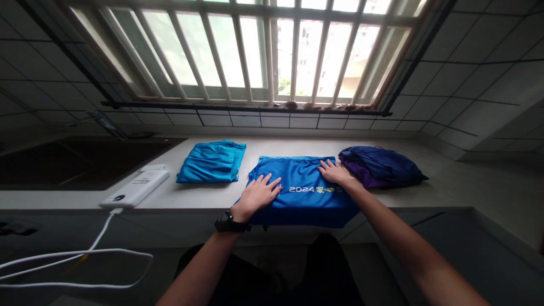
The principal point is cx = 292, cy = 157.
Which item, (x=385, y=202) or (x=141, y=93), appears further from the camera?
(x=141, y=93)

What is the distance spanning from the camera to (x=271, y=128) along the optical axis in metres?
0.72

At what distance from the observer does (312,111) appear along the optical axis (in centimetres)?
65.9

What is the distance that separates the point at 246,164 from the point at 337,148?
0.47 m

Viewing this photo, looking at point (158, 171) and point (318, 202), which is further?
point (158, 171)

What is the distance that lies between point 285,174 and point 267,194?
13.4 cm

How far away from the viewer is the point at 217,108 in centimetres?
63.0

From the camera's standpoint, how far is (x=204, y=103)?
0.62 meters

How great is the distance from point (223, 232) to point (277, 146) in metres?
0.54

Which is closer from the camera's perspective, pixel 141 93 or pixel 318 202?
pixel 318 202

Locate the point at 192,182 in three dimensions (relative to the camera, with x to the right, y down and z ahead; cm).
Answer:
(-29.6, 9.8, 39.5)

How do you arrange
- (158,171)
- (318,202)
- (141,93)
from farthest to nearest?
(141,93)
(158,171)
(318,202)

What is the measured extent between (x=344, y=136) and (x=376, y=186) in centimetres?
46.1

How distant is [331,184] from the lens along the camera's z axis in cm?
42.5

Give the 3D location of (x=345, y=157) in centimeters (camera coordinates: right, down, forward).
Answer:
(20.6, 0.2, 51.4)

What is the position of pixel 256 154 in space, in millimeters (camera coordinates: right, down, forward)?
(-169, -14, 636)

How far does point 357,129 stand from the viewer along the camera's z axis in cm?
74.9

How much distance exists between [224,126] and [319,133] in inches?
20.27

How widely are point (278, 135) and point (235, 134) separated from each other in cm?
24.2

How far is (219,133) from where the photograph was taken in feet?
2.43

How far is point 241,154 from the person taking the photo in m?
0.50

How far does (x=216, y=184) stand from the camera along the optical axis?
0.41 m

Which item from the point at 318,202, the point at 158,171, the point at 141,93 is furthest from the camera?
the point at 141,93
